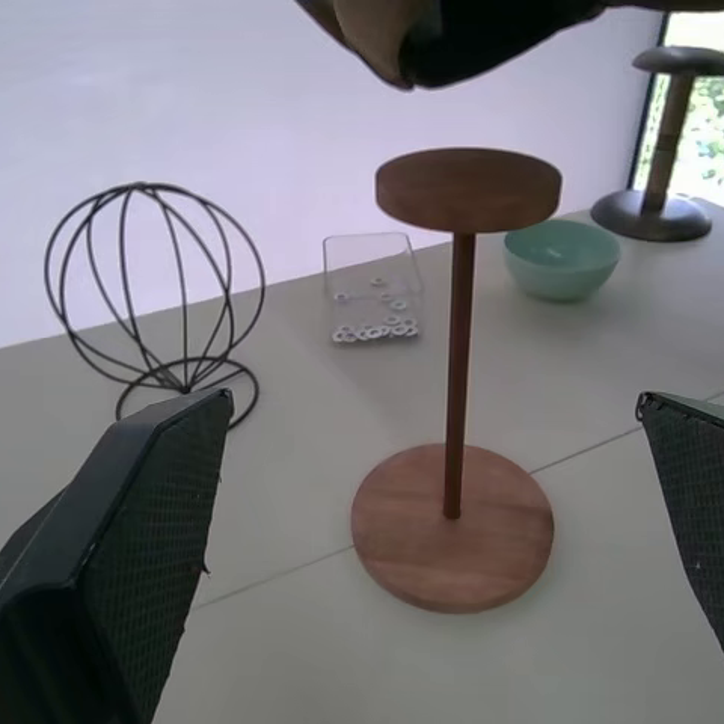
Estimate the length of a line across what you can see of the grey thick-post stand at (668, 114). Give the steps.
Real size ≈ 22.8 cm
Edge pixels: (647, 240), (681, 46)
Apparent size = √((681 - 647)² + (240 - 46)²) = 197 px
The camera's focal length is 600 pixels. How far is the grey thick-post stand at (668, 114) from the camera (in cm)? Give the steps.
Depth = focal length × real size / apparent size = 600 × 22.8 / 197 = 69.4 cm
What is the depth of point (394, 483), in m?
0.430
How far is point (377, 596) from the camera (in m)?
0.369
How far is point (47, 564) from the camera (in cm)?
5.8
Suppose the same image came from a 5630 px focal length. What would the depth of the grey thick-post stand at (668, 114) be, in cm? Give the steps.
Depth = focal length × real size / apparent size = 5630 × 22.8 / 197 = 651.6 cm
